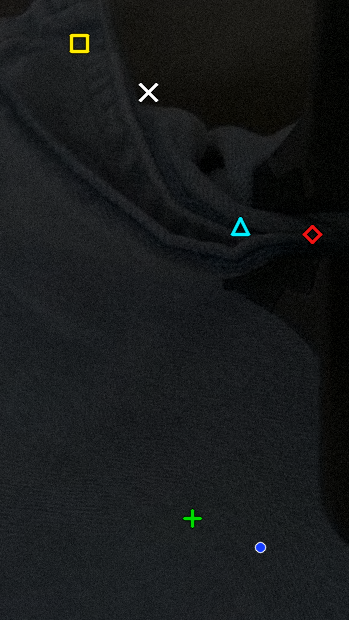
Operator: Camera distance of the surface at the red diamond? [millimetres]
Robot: 76
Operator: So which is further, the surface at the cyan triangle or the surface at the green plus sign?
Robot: surface at the green plus sign
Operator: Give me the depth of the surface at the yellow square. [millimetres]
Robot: 103
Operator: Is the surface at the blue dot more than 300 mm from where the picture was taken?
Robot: no
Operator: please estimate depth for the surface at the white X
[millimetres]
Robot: 156
